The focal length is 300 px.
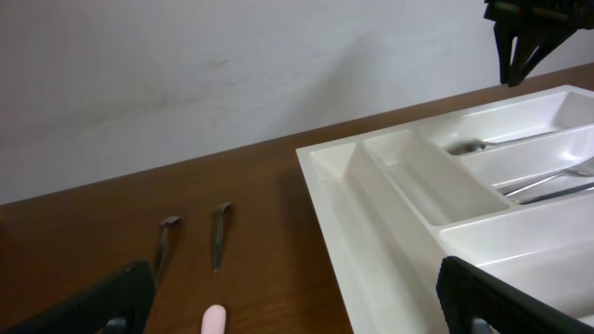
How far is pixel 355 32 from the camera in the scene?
566 millimetres

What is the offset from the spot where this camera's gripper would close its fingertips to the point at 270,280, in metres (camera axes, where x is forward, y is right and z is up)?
(0.215, -0.028, -0.083)

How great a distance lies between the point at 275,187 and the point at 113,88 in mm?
350

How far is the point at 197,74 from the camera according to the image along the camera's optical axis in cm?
55.1

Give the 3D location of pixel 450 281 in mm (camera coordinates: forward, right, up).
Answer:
(88, 45, -34)

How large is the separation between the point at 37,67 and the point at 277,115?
415mm

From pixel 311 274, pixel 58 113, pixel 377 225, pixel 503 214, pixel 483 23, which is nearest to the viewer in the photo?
pixel 503 214

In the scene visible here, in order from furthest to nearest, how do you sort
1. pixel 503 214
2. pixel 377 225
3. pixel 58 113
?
pixel 58 113 → pixel 377 225 → pixel 503 214

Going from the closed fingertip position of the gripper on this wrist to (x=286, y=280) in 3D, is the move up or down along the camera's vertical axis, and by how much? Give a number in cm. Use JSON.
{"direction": "down", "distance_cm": 8.1}

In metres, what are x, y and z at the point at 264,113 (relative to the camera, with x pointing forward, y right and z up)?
(0.605, -0.069, 0.109)

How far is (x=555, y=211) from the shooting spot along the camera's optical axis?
0.877 feet

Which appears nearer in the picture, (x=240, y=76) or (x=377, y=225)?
(x=377, y=225)

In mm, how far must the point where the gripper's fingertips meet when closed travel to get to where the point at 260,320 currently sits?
211

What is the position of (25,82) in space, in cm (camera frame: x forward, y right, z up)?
(50.4, -46.2, 14.5)

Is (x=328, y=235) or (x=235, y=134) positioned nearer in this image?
(x=328, y=235)

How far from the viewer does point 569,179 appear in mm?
351

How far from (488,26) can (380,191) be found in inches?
18.96

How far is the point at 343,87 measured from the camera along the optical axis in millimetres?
609

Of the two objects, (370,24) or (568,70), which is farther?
(568,70)

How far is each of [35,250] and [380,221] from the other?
19.26 inches

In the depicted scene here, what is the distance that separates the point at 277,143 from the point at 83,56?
1.194ft

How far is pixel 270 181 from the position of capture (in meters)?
0.480

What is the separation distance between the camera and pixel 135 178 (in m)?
0.579

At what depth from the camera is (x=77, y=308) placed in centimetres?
6.4

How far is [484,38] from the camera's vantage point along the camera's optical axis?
61.2cm

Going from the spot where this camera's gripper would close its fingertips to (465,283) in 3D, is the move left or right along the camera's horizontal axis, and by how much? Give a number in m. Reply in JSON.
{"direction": "right", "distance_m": 0.046}

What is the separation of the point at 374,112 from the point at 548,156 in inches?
12.94
